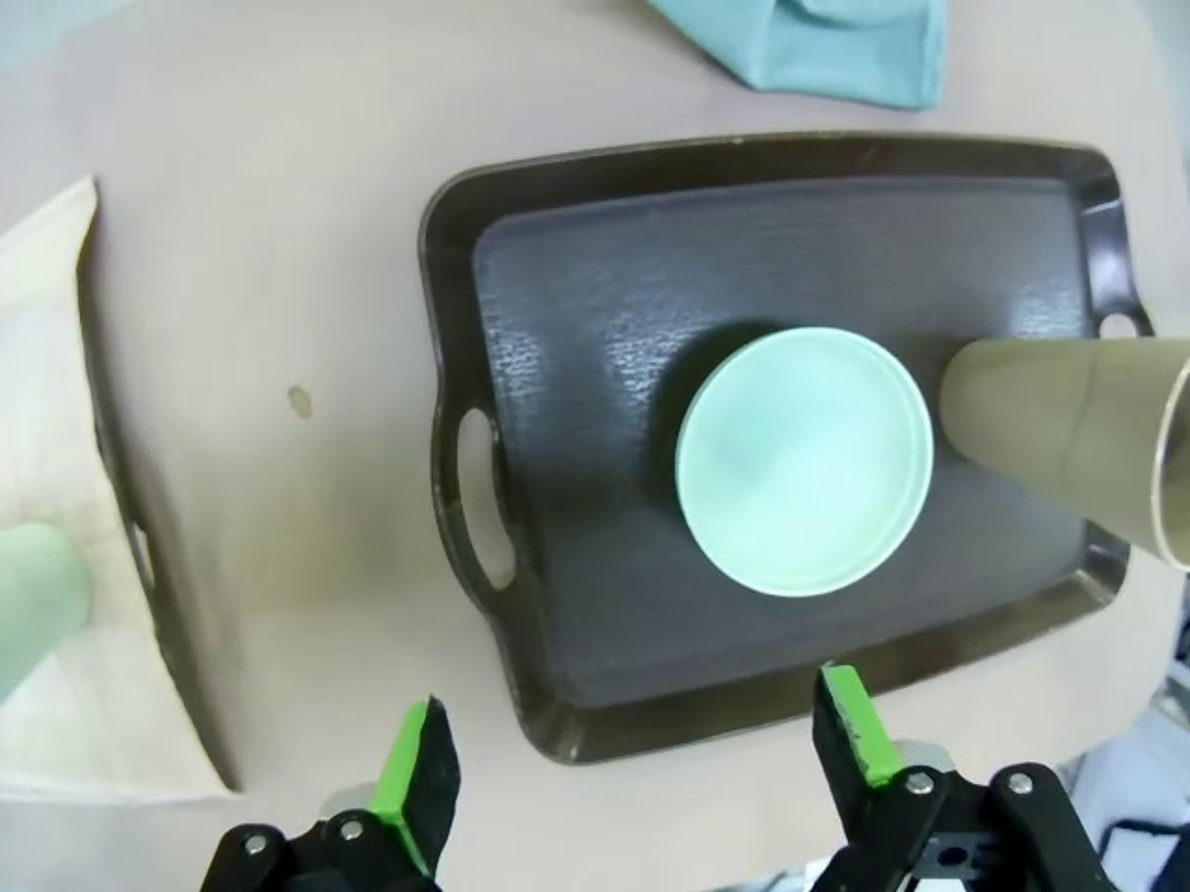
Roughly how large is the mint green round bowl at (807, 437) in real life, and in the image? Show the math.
Physical size ≈ 12.5 cm
Edges: (804, 329), (804, 595)
Apparent size = 595 − 329 = 266 px
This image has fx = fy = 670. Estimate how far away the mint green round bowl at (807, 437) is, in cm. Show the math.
Depth = focal length × physical size / apparent size = 670 × 12.5 / 266 = 31.5 cm
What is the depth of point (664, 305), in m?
0.304
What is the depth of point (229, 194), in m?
0.256
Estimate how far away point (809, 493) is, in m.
0.309
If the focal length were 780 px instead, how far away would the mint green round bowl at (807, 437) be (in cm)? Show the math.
Depth = focal length × physical size / apparent size = 780 × 12.5 / 266 = 36.7 cm
